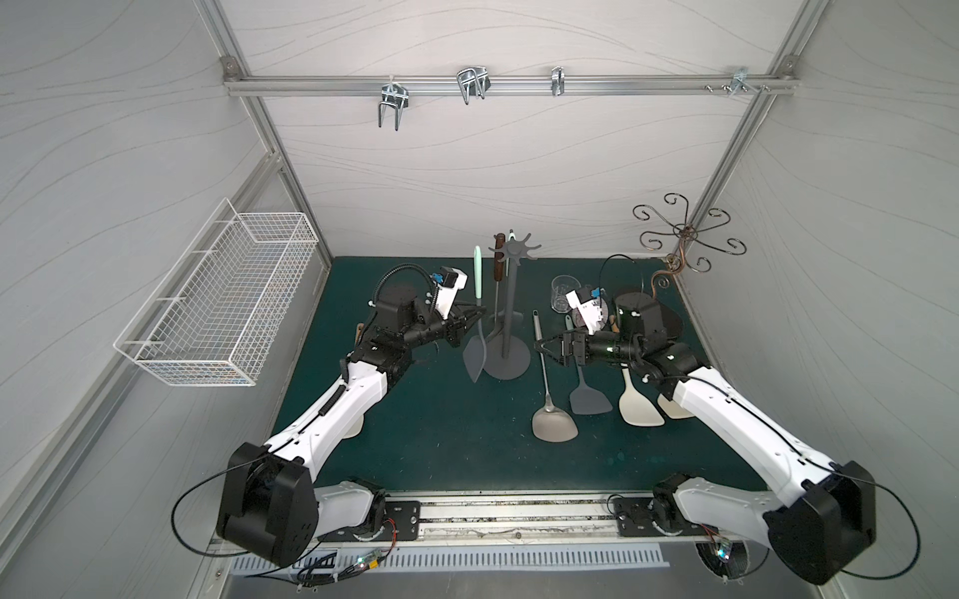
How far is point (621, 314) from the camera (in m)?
0.62
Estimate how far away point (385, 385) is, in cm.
57.5
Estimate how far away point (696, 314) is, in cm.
115.7
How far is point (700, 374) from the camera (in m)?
0.54
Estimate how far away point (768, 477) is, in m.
0.45
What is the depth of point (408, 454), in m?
0.83
